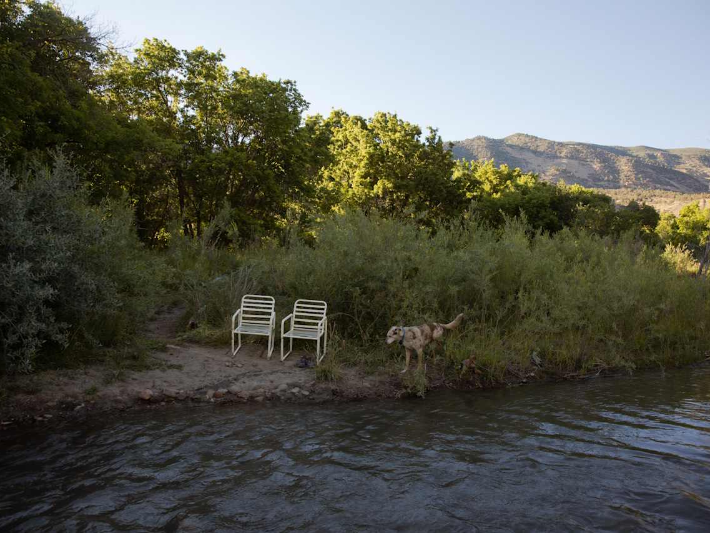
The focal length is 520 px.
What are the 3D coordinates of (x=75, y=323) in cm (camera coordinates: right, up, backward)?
(-422, -86, -798)

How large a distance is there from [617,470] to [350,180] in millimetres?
27616

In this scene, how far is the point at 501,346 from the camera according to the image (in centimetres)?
931

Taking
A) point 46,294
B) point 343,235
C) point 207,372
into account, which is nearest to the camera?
point 46,294

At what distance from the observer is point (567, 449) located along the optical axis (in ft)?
19.7

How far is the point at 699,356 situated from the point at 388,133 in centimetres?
2354

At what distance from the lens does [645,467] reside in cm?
551

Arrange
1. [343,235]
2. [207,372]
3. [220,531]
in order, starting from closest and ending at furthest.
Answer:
[220,531] < [207,372] < [343,235]

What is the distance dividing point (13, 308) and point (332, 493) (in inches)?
183

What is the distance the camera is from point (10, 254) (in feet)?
20.8

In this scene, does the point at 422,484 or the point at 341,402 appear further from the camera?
the point at 341,402

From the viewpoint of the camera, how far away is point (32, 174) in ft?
36.7

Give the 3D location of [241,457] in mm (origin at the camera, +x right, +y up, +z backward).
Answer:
(-1217, -2052, -5654)

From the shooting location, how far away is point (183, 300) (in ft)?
40.5

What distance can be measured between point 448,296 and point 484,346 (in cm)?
128

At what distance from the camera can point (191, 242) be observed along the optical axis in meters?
14.9

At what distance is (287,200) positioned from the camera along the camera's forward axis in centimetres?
2356

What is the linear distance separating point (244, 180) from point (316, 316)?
1413 cm

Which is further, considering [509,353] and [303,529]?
[509,353]

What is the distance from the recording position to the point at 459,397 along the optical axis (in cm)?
809

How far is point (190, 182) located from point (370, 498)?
66.5 ft

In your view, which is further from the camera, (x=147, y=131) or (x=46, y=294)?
(x=147, y=131)

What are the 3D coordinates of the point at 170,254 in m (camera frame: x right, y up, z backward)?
(-4.96, 0.32, -14.17)
